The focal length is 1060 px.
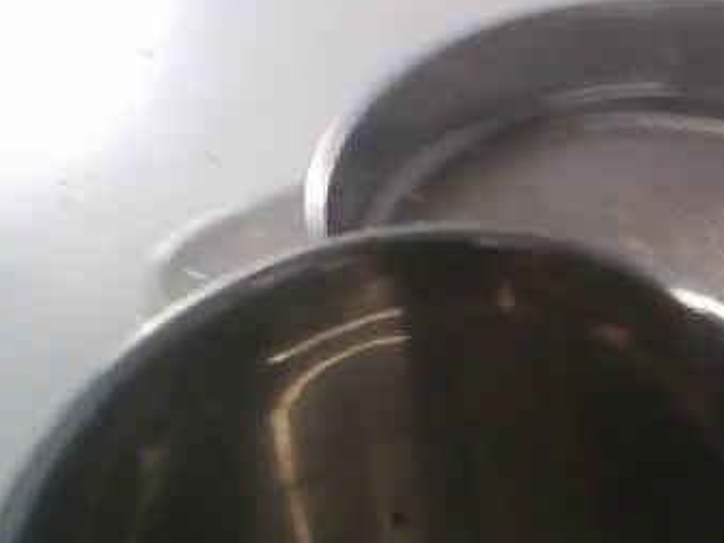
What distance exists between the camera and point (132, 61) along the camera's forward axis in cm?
46.9

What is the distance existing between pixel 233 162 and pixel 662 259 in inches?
6.57

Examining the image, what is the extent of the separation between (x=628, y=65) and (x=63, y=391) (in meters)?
0.23

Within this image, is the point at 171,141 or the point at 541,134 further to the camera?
the point at 171,141

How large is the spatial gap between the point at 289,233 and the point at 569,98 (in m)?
0.12

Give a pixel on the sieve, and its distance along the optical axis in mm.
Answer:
(697,218), 361 mm

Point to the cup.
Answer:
(440, 541)

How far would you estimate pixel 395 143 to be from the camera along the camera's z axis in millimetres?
364

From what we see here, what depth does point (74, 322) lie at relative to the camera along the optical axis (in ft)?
1.18

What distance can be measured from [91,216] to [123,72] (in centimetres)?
9.2

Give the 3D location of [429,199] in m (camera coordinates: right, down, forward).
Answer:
(0.024, -0.026, 0.375)

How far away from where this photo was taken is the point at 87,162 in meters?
0.42

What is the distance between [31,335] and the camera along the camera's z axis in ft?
1.18

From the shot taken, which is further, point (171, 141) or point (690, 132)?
point (171, 141)

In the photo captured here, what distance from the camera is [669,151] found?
38.7 centimetres

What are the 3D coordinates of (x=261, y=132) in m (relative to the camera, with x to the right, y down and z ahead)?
(-0.039, -0.055, 0.426)

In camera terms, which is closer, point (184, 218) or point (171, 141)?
point (184, 218)

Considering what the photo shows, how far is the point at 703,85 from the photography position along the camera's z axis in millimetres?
390

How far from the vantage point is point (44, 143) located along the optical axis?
432 mm
